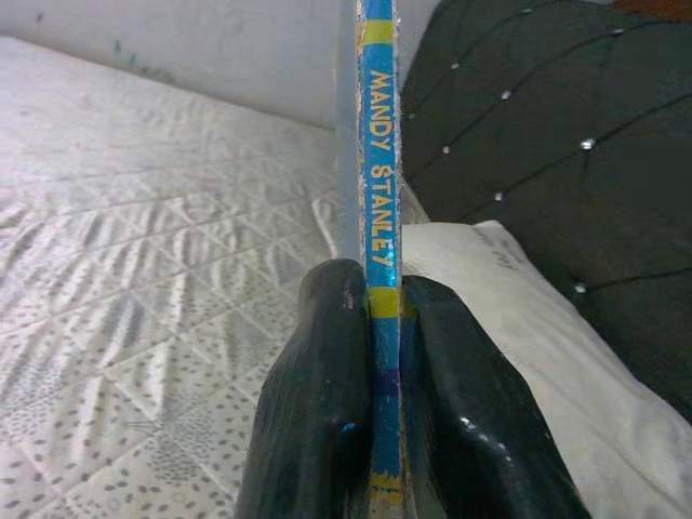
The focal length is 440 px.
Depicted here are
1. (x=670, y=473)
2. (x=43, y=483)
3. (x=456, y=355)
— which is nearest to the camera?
(x=456, y=355)

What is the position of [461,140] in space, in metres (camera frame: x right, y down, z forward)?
(0.269, -0.291, 1.079)

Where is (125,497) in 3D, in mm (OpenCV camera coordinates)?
(-205, 217, 399)

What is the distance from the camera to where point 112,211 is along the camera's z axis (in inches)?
28.62

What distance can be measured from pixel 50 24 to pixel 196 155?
0.639 meters

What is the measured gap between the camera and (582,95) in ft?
2.529

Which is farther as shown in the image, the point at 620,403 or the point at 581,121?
the point at 581,121

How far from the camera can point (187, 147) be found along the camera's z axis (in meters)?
1.010

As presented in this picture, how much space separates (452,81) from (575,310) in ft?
2.455

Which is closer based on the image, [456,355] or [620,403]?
[456,355]

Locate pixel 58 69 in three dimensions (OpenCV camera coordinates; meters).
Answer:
(-0.742, -0.480, 1.115)

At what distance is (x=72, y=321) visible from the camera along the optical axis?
52.9cm

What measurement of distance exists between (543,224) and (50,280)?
0.783m

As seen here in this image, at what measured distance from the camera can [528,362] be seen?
1.686 ft

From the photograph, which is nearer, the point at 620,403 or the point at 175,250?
the point at 620,403

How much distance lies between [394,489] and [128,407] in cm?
47.5

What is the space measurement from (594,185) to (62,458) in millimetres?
798

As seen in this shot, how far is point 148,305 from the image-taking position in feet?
1.941

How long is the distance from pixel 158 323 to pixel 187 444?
178mm

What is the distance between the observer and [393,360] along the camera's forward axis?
83 mm

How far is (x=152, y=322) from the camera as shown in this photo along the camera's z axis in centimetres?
57.1

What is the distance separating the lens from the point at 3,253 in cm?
57.8

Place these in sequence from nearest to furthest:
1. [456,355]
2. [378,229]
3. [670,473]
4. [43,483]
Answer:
[456,355] < [378,229] < [43,483] < [670,473]
